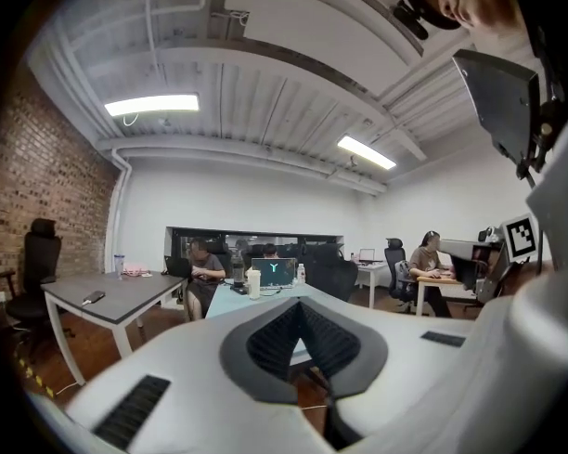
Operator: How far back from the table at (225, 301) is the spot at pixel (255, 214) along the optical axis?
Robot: 5.4 feet
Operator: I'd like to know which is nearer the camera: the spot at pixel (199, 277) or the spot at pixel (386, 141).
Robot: the spot at pixel (199, 277)
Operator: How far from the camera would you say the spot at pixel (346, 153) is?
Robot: 7.8 feet
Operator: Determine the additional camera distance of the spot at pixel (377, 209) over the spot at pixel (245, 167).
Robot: 1.6 feet
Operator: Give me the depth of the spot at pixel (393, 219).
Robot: 8.3 feet
